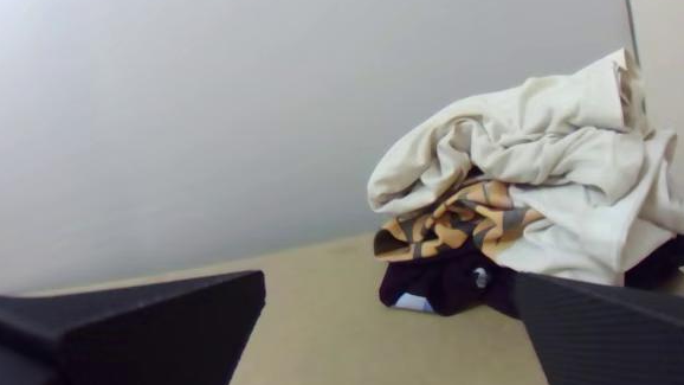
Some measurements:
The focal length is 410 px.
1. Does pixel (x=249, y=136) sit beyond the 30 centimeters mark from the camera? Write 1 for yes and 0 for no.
1
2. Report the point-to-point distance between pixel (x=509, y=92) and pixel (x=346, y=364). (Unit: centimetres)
The distance of pixel (x=509, y=92) from pixel (x=346, y=364) is about 28.6 centimeters.
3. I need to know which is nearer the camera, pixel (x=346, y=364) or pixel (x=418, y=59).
Weighing pixel (x=346, y=364) against pixel (x=418, y=59) for camera distance, the nearer is pixel (x=346, y=364).
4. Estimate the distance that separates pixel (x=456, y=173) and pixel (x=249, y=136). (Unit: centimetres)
Pixel (x=456, y=173) and pixel (x=249, y=136) are 36.8 centimeters apart.
